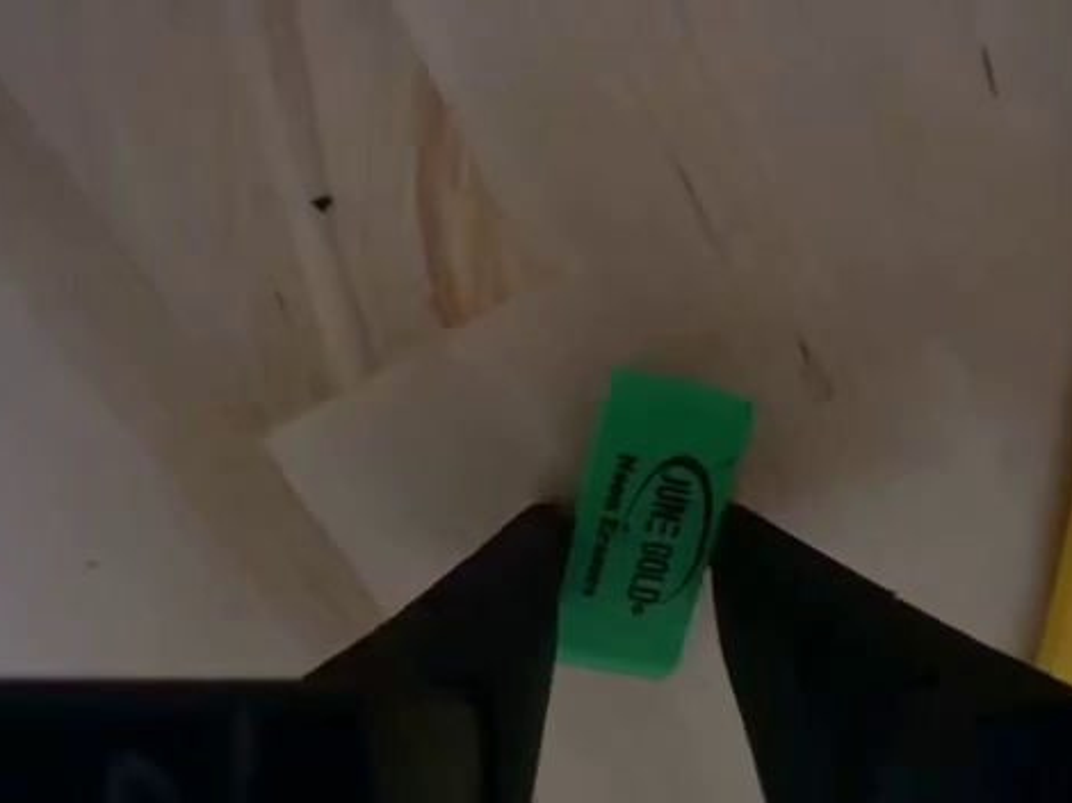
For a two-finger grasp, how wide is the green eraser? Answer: 18 mm
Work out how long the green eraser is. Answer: 40 mm
